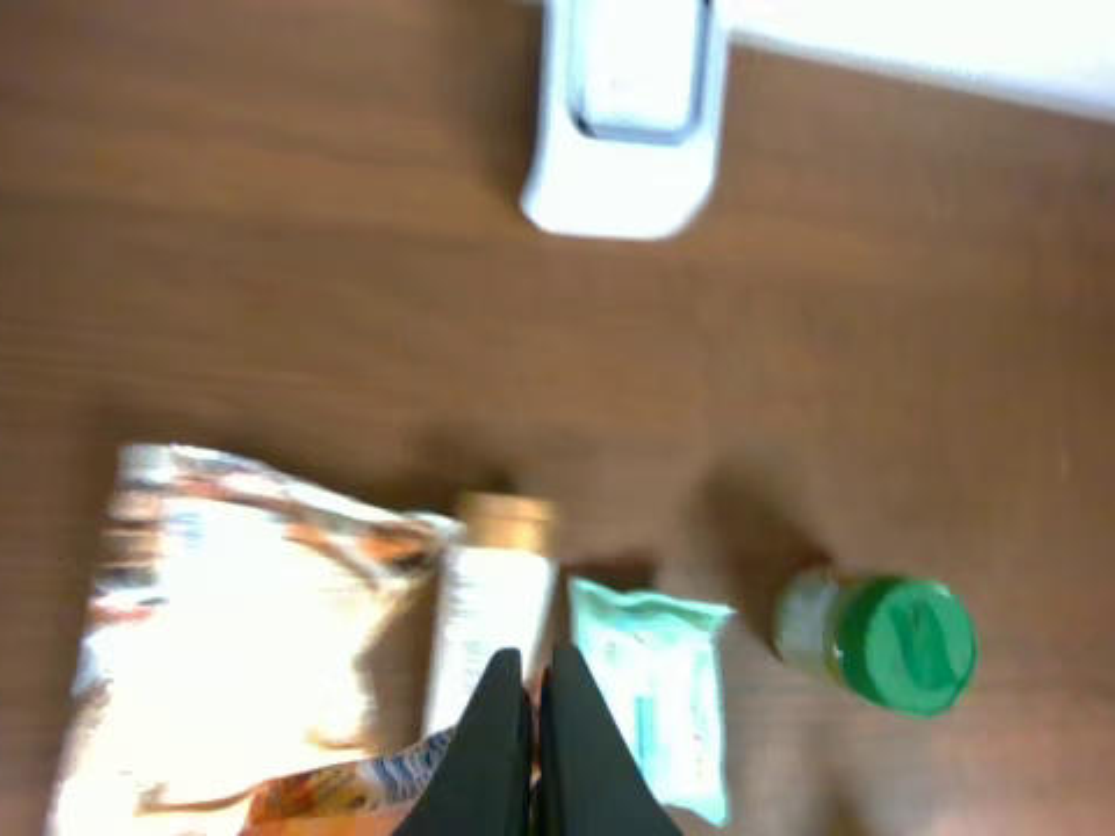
From the green-lidded jar at (874, 630) to the teal packet at (642, 630) it is 11 cm.
Side to side, the width of the green-lidded jar at (874, 630) is about 6 cm.
The camera is separated from the teal packet at (642, 630) by 38 cm.
